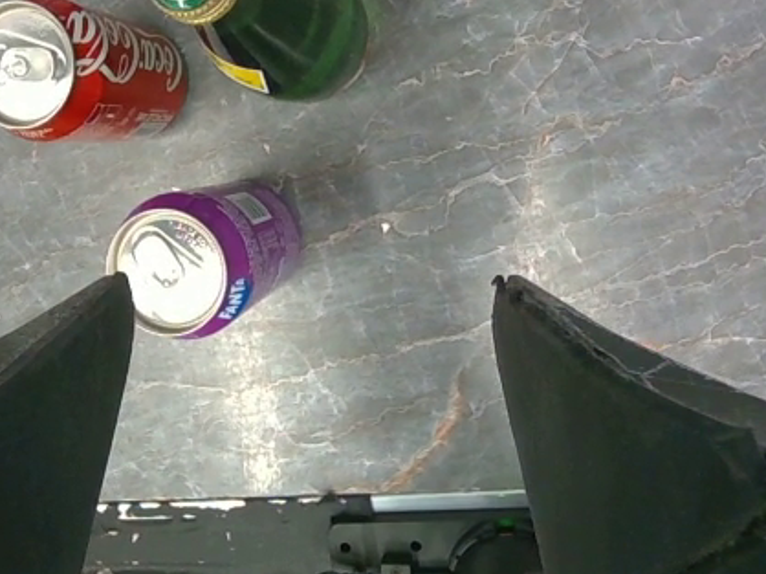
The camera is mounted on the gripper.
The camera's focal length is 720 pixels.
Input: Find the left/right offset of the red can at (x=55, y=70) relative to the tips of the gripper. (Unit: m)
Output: Left: 0.108 m.
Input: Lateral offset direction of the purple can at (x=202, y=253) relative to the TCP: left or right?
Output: Left.
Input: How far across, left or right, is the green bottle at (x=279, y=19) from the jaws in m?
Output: Left: 0.012 m.
